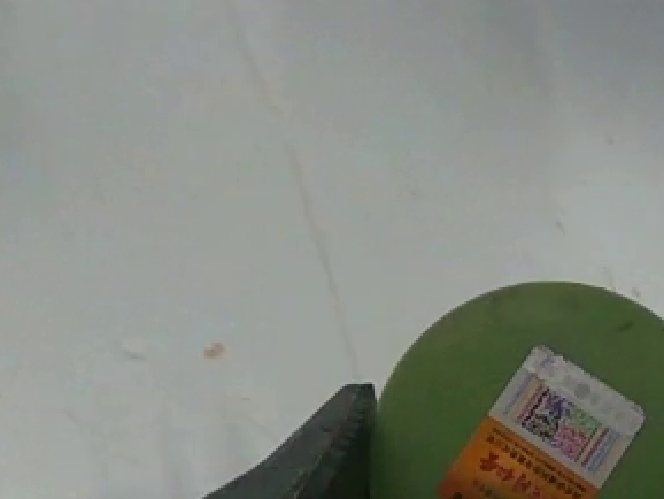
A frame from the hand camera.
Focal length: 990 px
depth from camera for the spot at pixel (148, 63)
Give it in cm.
I'd estimate 27.0cm.
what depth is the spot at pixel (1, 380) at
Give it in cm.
That's 30.2cm.
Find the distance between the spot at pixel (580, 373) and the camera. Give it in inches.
Depth: 4.9in.
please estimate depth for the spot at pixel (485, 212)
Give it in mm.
The camera is 219mm from the spot at pixel (485, 212).
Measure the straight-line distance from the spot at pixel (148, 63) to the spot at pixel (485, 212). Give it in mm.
Roughly 101mm in a straight line.
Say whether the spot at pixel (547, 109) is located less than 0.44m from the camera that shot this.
Yes.
